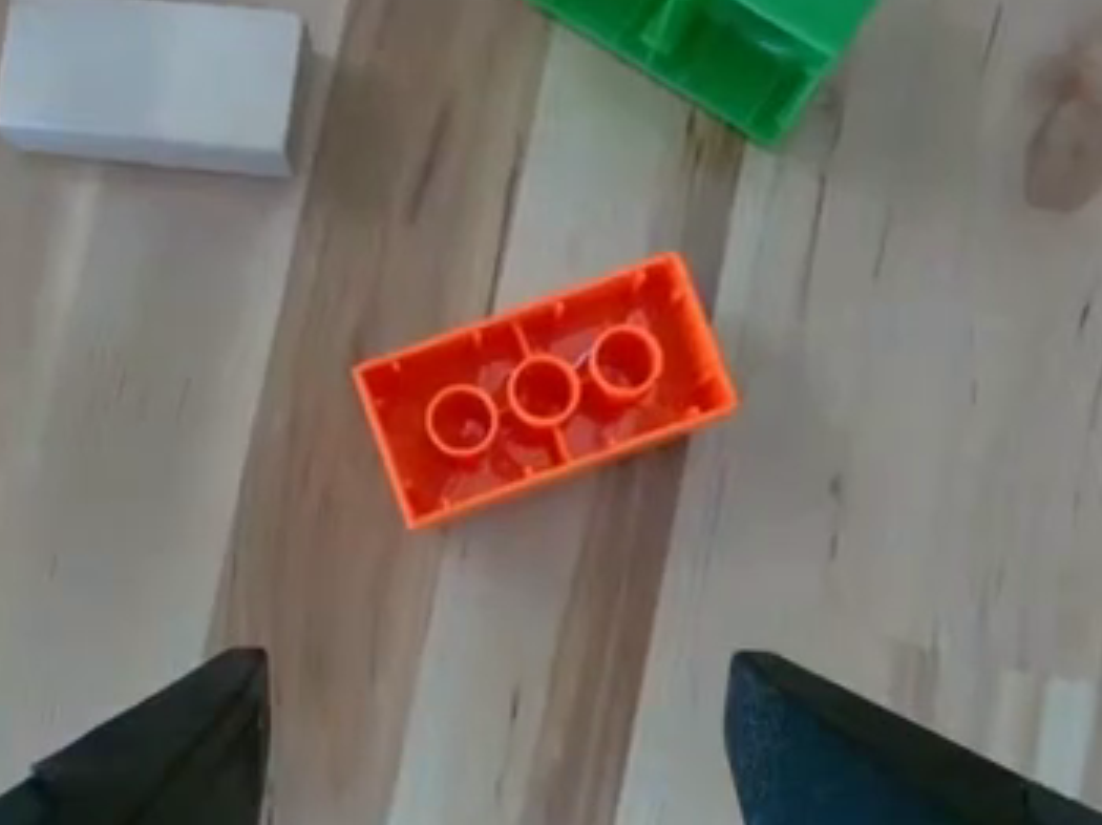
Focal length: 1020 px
What's the biggest dimension of the red-orange block at [580, 379]?
Options: 6.4 cm | 3.3 cm | 1.7 cm
6.4 cm
How wide is the red-orange block at [580, 379], so I know how far to open the claw?
Options: 3.2 cm | 6.3 cm
3.2 cm
What's the depth to the bright green block at [735, 23]?
Options: 8.8 cm | 19.2 cm | 13.0 cm
19.2 cm
Estimate depth: the red-orange block at [580, 379].
Options: 9.7 cm | 18.8 cm
18.8 cm
how far away is the white block at [140, 80] from the camera in this shot
Options: 6.3 cm | 3.5 cm | 11.3 cm | 20.2 cm
20.2 cm
